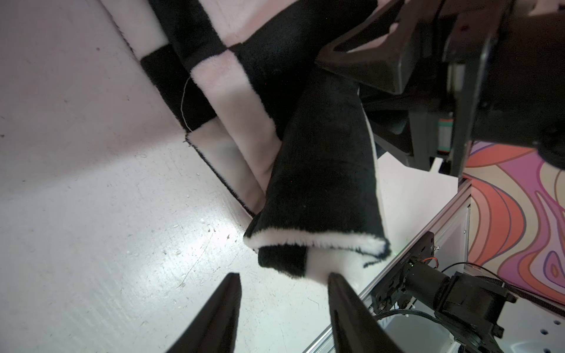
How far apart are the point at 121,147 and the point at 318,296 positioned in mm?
283

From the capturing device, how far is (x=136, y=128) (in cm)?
14.3

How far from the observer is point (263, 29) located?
150 millimetres

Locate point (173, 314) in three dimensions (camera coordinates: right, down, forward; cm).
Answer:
(-10.0, 12.1, 18.1)

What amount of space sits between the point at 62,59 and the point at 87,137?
0.04 metres

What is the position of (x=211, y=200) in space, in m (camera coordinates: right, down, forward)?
(-0.064, 0.022, 0.180)

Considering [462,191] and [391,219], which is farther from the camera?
[462,191]

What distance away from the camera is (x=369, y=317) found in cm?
6.6

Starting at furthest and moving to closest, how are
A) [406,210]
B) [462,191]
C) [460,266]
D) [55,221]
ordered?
[460,266], [462,191], [406,210], [55,221]

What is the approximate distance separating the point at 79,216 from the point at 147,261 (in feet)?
0.18

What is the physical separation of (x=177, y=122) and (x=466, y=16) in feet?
0.59

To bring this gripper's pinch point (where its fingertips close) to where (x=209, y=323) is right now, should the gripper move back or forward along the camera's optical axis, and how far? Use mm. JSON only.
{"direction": "back", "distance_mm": 31}

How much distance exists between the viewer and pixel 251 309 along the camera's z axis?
22.5 cm

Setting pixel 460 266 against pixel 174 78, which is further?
pixel 460 266

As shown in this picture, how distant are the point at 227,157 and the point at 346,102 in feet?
0.31

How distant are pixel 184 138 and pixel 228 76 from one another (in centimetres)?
5.9

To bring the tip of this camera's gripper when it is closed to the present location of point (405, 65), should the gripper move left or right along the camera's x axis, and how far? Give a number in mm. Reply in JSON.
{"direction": "right", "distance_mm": 63}

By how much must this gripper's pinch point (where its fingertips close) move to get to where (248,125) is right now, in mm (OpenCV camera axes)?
(-25, -84, 50)

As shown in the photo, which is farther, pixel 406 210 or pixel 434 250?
pixel 434 250

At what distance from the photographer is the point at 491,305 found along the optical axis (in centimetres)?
27.2

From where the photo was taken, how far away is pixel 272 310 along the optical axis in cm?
24.2

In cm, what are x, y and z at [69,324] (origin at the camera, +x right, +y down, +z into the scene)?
(-15.6, 10.3, 14.4)

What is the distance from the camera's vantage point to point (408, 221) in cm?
37.8

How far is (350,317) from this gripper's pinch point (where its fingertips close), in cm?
3.7

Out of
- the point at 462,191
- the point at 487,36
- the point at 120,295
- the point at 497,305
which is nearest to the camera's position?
the point at 487,36

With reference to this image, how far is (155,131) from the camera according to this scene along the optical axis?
0.489 feet

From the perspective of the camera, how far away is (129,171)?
0.14m
